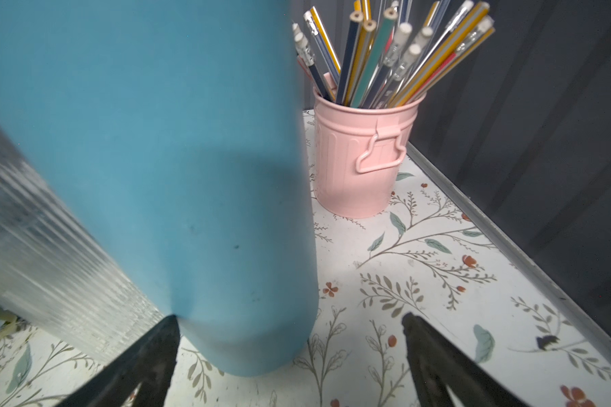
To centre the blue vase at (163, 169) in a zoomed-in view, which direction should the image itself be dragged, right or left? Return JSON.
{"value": "right"}
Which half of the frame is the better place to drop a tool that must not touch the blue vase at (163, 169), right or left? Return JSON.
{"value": "right"}
